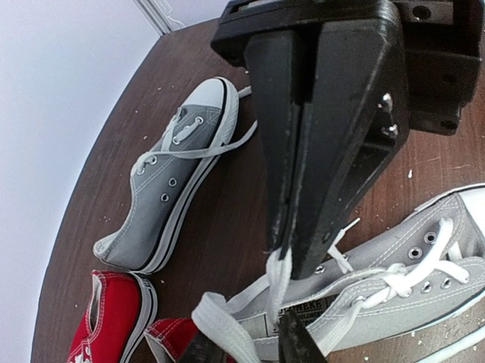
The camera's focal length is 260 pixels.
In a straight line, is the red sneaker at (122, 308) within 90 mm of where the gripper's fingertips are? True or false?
false

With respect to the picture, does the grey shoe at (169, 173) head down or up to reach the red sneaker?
down

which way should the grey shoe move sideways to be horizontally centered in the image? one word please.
right

